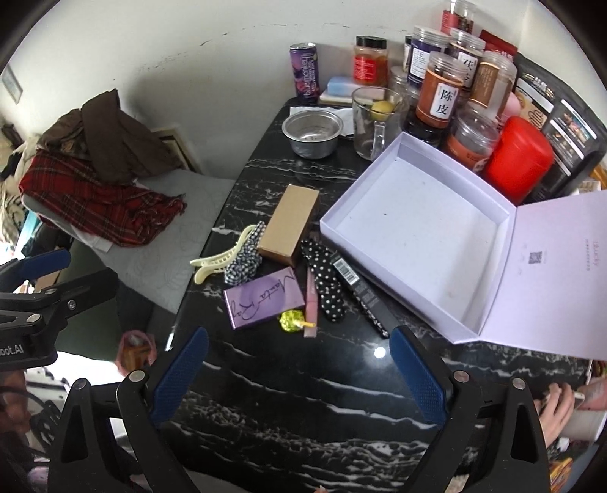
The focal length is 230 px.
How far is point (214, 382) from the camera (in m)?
0.249
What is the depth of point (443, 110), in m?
0.241
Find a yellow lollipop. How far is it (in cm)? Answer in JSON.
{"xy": [290, 321], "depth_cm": 24.7}
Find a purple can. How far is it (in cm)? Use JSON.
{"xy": [304, 72], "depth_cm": 37.2}
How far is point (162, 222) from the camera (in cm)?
69.9
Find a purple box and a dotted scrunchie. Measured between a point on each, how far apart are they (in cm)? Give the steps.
Purple box: at (264, 300), depth: about 26.8 cm
Dotted scrunchie: at (328, 277), depth: about 25.5 cm
Offset across the image: about 7.8 cm
Depth offset = 26.8 - 25.5 = 1.3 cm
Total distance = sqrt(offset across the image^2 + depth offset^2) = sqrt(7.8^2 + 1.3^2) = 7.9 cm
